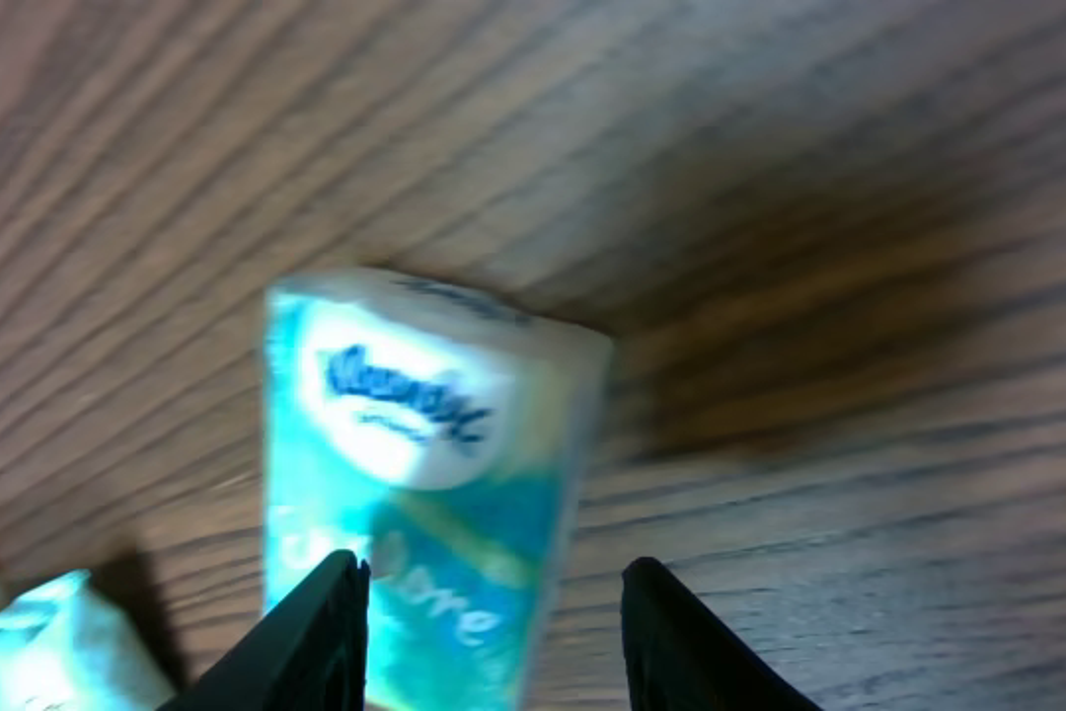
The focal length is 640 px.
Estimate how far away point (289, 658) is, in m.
0.062
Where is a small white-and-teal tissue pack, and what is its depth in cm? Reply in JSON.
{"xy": [433, 388], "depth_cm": 9.2}
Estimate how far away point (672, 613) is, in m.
0.074
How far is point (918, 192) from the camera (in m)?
0.091
